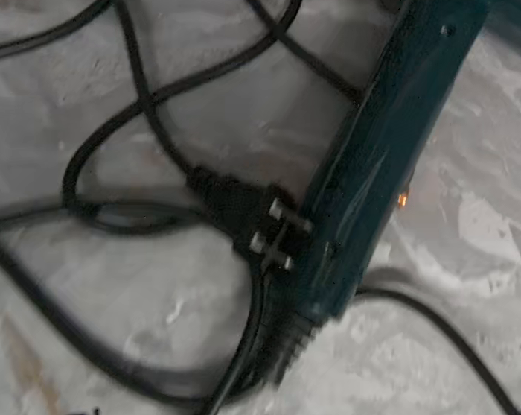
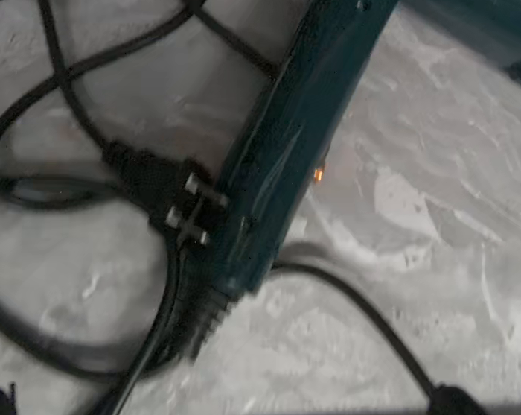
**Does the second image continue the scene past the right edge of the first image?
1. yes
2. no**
1

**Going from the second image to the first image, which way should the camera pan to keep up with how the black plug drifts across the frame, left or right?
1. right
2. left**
1

